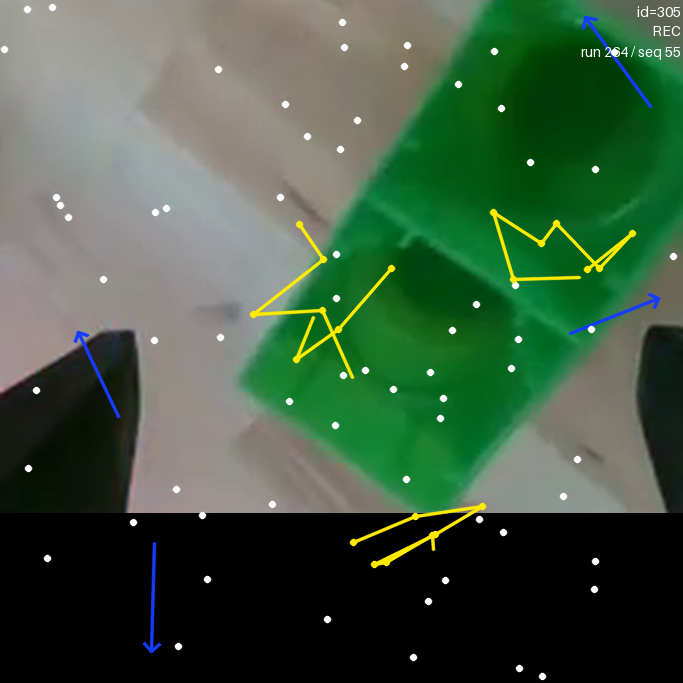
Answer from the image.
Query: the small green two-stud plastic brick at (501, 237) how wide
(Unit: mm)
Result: 32 millimeters
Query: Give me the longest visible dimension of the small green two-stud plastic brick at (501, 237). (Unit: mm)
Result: 61 millimeters
